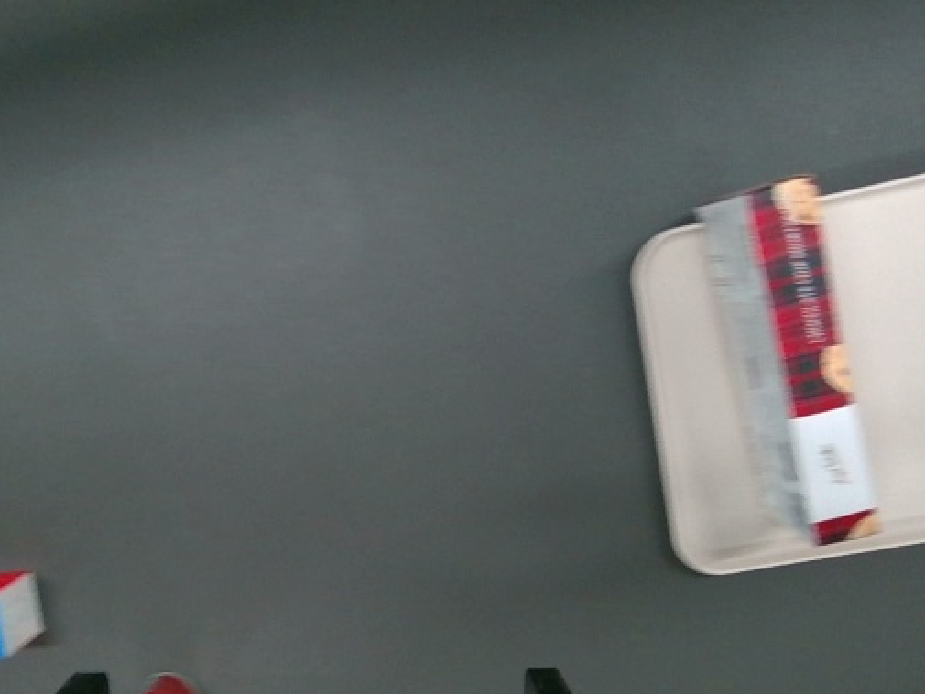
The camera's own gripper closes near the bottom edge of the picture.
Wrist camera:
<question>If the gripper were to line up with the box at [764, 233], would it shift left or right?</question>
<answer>Hmm, right.</answer>
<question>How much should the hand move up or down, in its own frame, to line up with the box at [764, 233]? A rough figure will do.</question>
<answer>You'd move 14 cm up.</answer>
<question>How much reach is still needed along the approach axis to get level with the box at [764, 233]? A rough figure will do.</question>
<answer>That'd be 31 cm.</answer>
